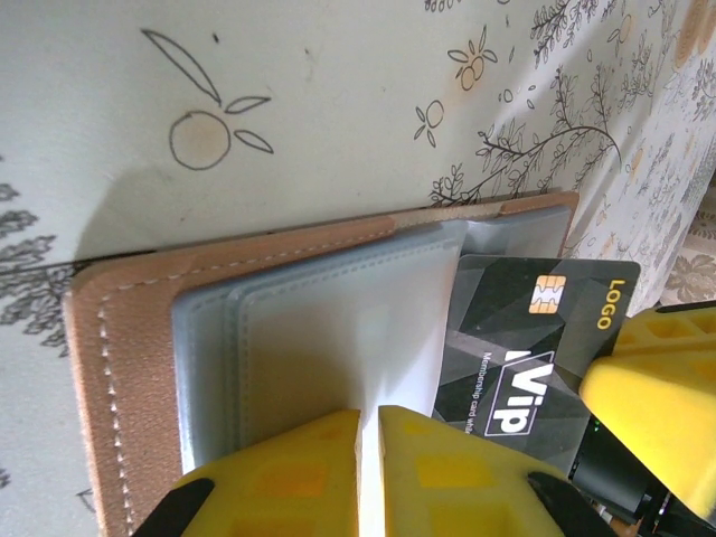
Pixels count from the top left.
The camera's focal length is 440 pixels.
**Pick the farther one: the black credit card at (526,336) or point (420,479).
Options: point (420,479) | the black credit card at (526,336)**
the black credit card at (526,336)

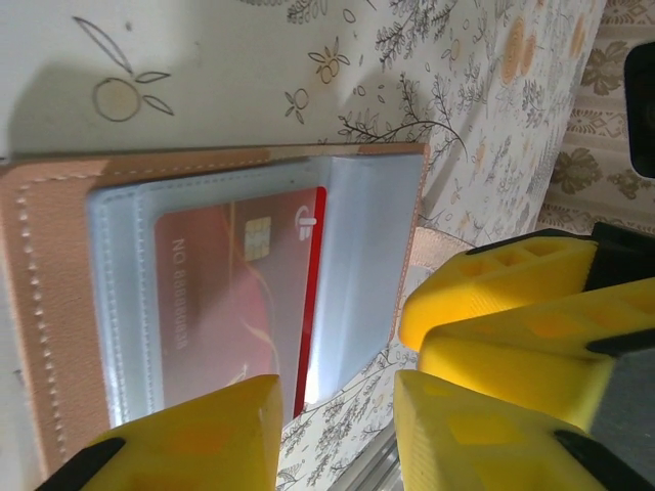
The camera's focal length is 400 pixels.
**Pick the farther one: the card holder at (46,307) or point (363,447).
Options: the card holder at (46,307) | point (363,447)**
point (363,447)

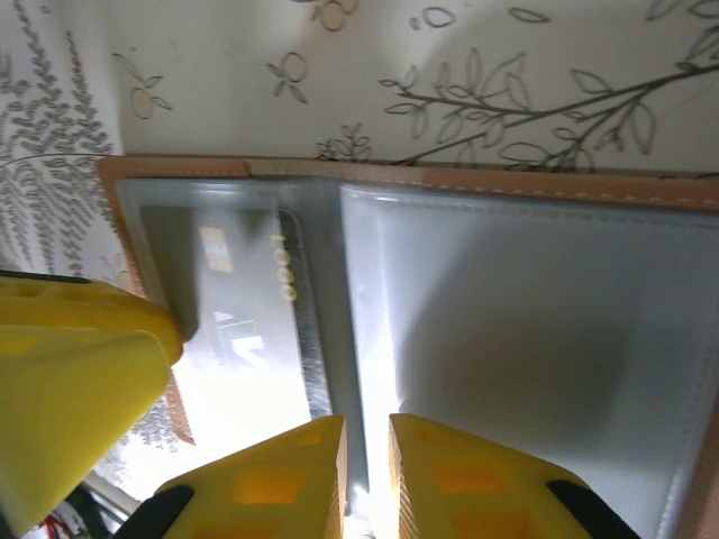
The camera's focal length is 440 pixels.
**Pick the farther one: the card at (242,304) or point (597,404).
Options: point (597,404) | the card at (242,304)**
the card at (242,304)

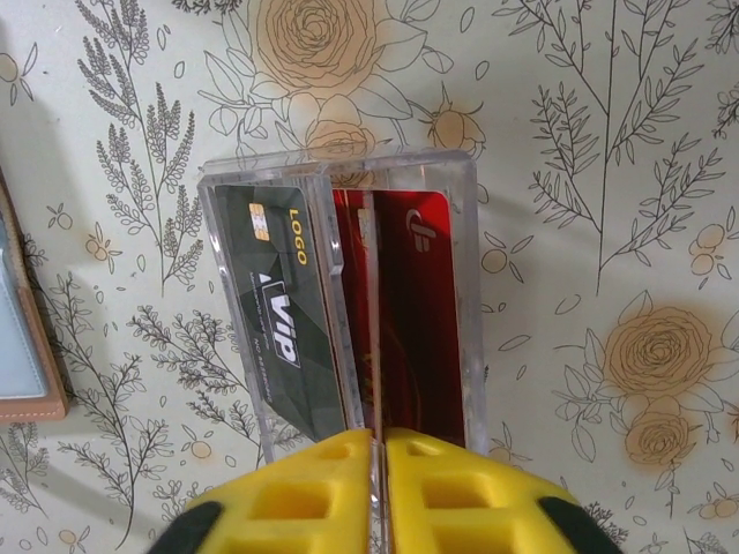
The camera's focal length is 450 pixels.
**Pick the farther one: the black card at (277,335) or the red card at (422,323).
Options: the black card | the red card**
the black card

